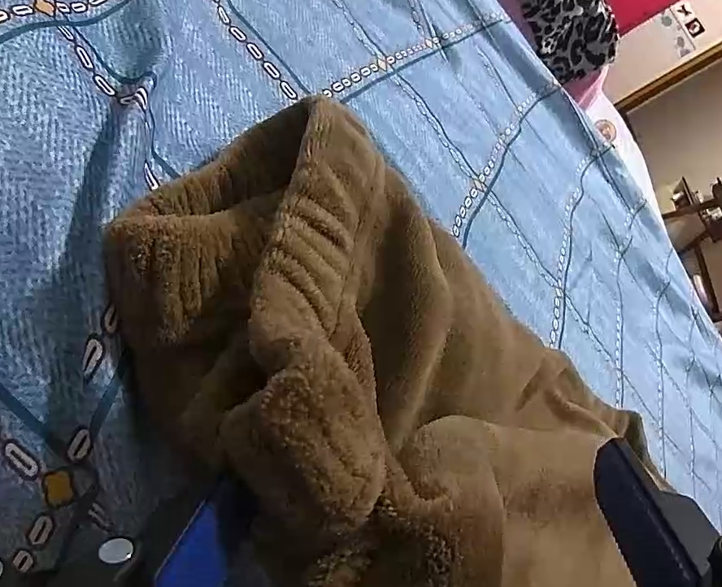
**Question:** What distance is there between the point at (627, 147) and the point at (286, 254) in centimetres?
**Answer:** 253.5

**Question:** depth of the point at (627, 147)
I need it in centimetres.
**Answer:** 217.3

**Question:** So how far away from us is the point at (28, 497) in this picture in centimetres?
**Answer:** 11.6

